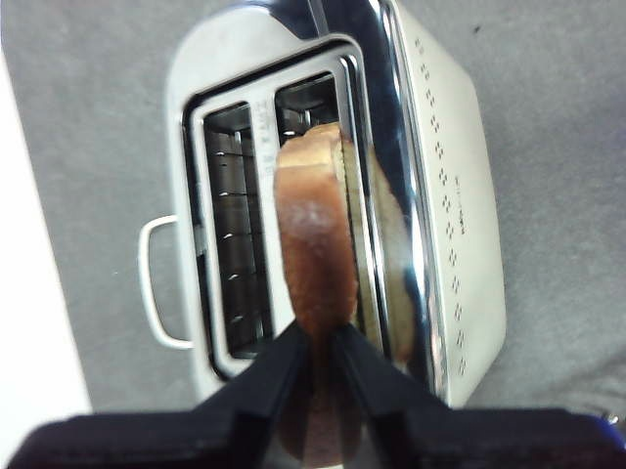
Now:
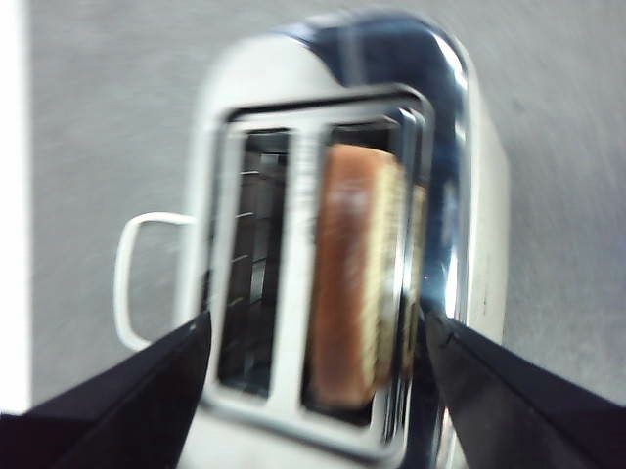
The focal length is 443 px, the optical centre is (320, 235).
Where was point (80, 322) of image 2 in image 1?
[120, 335]
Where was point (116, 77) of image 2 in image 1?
[99, 98]
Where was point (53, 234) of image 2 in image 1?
[77, 259]
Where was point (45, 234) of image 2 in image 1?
[70, 261]
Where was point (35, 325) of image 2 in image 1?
[81, 347]
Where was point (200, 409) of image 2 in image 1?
[218, 378]
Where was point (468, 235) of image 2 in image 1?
[424, 163]
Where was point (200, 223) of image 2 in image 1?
[185, 211]
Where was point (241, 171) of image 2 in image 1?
[212, 154]
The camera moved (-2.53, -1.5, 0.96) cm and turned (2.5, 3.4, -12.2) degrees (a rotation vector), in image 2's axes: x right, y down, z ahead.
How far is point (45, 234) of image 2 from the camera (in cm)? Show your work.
In image 1: (70, 261)
Lens distortion: small
Corrected for the turn = (70, 261) rotated by (-2.5, -3.4, 12.2) degrees = (32, 223)
Shift in x = 32 − 45 = -13 px
Pixels from centre = 32 − 320 = -288 px
Depth = (focal length × move right − pixels from centre × move ahead) ÷ shift = (443 × (-2.53) − (-288) × 0.96) ÷ (-13) = (-1120.79 − (-276.48)) ÷ (-13) = -844.31 ÷ (-13) = 64.9 cm
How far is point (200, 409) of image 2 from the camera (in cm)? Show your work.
In image 1: (218, 378)
Lens distortion: small
Corrected for the turn = (218, 378) rotated by (-2.5, -3.4, 12.2) degrees = (157, 374)
Shift in x = 157 − 200 = -43 px
Pixels from centre = 157 − 320 = -163 px
Depth = (focal length × move right − pixels from centre × move ahead) ÷ shift = (443 × (-2.53) − (-163) × 0.96) ÷ (-43) = (-1120.79 − (-156.48)) ÷ (-43) = -964.31 ÷ (-43) = 22.4 cm
